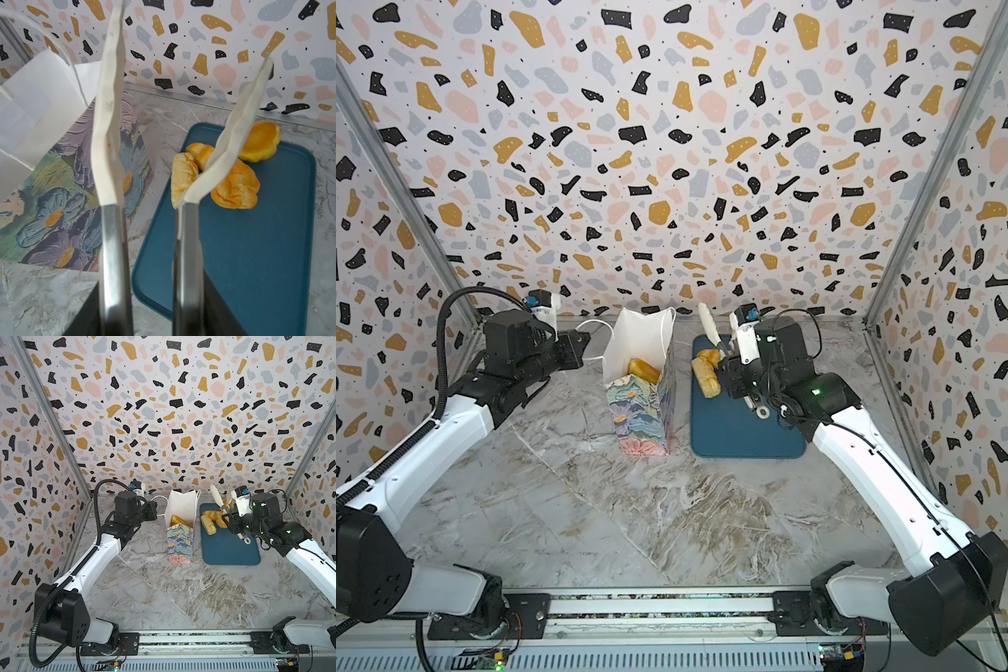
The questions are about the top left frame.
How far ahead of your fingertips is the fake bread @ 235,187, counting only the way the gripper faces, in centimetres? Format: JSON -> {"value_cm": 22.4}
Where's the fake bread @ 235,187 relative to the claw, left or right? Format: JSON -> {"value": "right"}
